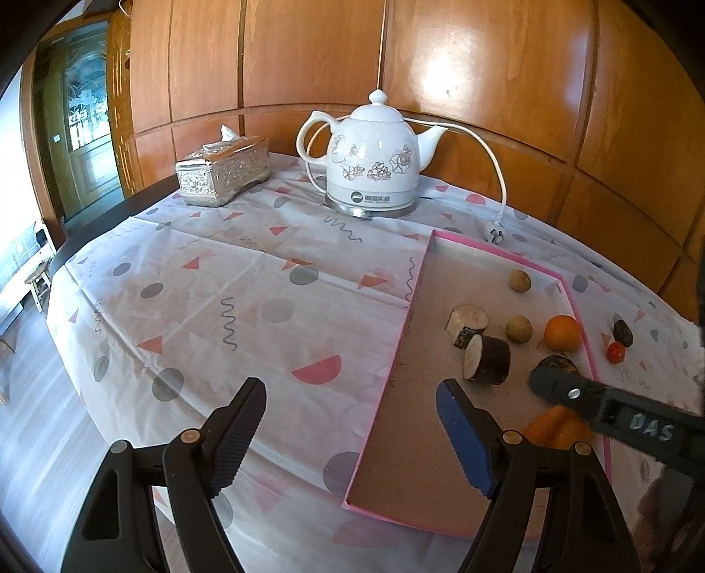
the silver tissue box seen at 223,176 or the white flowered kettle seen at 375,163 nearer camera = The white flowered kettle
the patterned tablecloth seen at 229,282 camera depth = 26.8 centimetres
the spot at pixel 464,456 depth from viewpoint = 7.7 centimetres
